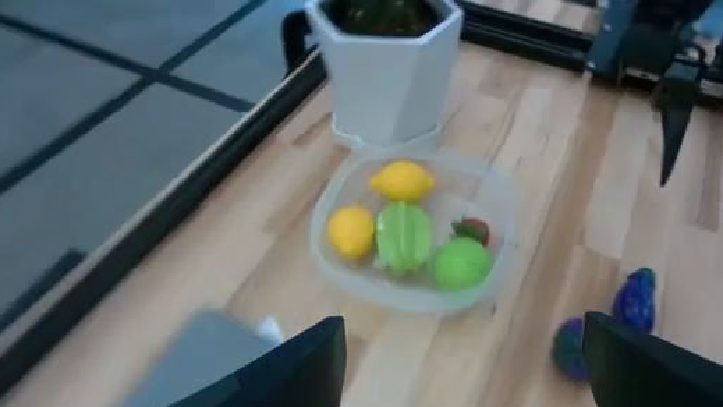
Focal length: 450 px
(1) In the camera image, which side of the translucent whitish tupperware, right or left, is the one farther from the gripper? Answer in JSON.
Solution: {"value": "right"}
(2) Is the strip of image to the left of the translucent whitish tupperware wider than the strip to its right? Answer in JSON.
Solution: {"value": "yes"}
